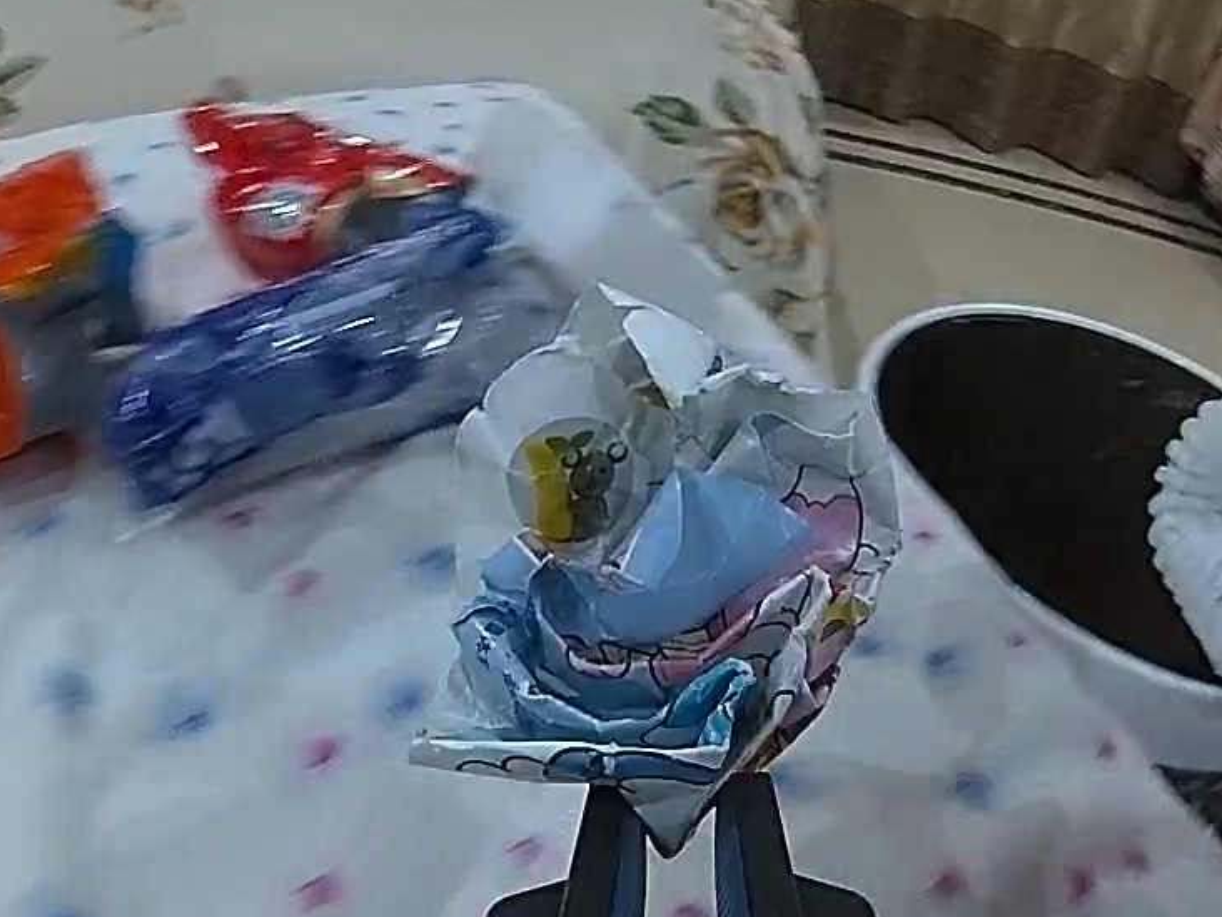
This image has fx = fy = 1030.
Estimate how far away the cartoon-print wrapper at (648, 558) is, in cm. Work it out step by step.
Actual span ≈ 5.5 cm
Opposite edges: (556, 781), (730, 363)
Span in pixels = √((730 − 556)² + (781 − 363)²) = 453 px
Distance = focal length × actual span ÷ span in pixels = 1030 × 5.5 ÷ 453 = 12.5 cm
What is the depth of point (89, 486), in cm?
21.3
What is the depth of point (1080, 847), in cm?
18.3
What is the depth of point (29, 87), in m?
0.826
